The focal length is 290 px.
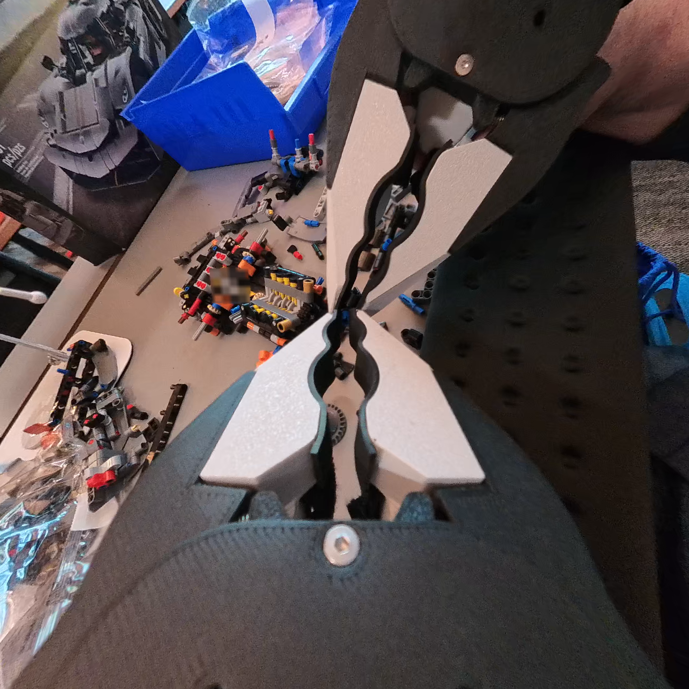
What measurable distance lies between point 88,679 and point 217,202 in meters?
0.463

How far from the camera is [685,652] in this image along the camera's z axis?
14.9 cm

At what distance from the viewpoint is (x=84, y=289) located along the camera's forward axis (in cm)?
47.0

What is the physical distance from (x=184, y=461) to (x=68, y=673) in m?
0.033

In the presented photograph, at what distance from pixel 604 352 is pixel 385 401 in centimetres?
12.1

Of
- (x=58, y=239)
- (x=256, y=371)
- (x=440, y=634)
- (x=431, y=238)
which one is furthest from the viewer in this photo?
(x=58, y=239)

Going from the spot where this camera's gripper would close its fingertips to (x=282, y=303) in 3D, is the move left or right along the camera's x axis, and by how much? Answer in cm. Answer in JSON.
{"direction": "left", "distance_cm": 4.7}

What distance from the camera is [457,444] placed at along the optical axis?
0.071 meters

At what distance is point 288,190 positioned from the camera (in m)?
0.325

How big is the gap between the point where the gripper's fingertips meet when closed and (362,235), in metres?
0.040

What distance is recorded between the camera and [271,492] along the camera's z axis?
60 millimetres

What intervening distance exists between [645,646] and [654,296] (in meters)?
0.676

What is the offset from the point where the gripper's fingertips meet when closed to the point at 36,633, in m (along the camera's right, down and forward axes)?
(-0.182, 0.186, 0.019)

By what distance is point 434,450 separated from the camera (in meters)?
0.069

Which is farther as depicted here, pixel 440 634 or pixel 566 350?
pixel 566 350

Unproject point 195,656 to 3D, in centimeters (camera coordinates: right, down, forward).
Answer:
(-2.0, 4.1, 3.8)

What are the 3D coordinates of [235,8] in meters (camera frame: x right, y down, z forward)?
(-0.154, -0.477, 0.410)

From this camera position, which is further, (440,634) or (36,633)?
(36,633)

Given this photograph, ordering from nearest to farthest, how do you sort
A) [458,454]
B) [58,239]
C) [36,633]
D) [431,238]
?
[458,454] → [431,238] → [36,633] → [58,239]

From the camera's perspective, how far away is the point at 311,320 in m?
0.219

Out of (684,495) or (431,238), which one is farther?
(684,495)

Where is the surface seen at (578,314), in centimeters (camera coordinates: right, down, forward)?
(11.7, -1.5, 14.5)

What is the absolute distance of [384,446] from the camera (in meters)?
0.070

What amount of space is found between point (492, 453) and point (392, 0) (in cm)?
14.5

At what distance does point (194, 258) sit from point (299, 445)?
1.216ft

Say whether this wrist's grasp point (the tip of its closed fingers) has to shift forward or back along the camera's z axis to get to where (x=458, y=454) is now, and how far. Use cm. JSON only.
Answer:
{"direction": "back", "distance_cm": 8.3}

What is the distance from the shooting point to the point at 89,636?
0.132 feet
